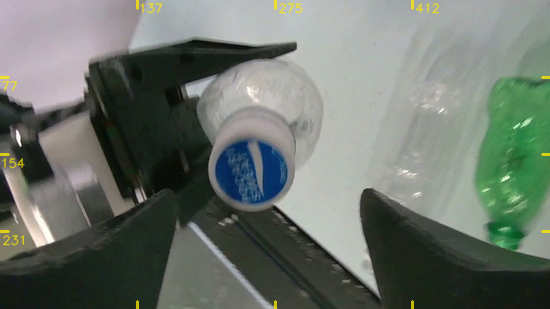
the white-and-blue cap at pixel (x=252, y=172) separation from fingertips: 4.5 centimeters
